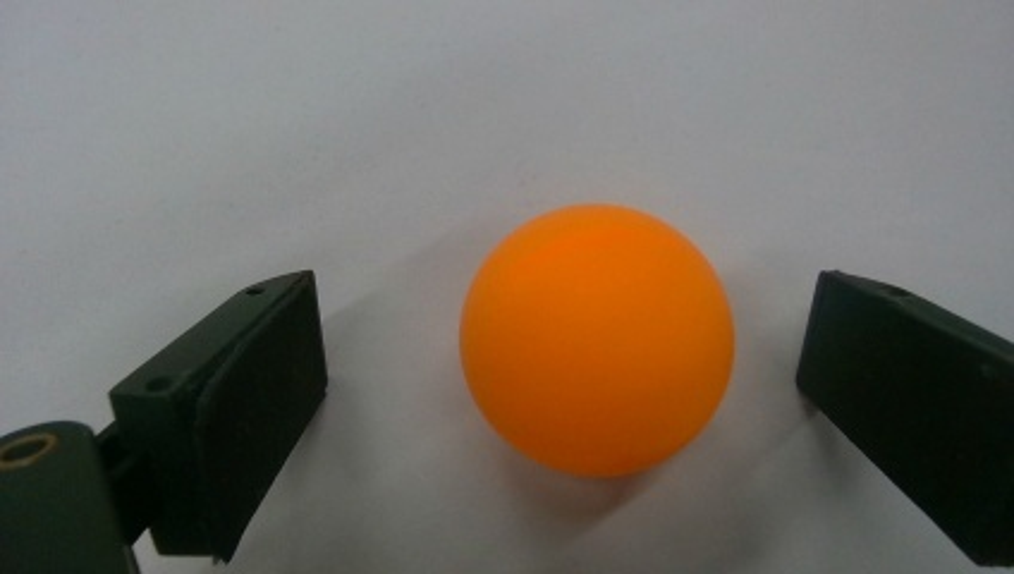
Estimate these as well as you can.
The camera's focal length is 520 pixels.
Prompt: How wide is the orange ball at (596, 333) from the gripper's point of view?
Response: Approx. 38 millimetres.

